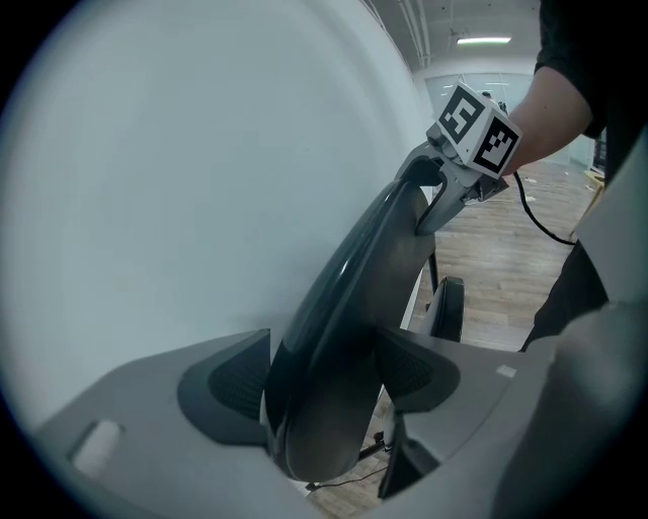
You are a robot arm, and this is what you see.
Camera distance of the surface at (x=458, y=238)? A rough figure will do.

approximately 1.14 m

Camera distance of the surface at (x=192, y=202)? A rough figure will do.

approximately 0.09 m

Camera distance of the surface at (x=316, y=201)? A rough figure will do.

approximately 0.17 m

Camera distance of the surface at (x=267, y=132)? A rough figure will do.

approximately 0.12 m

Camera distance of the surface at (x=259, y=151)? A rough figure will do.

approximately 0.12 m

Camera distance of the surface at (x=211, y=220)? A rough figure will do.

approximately 0.10 m

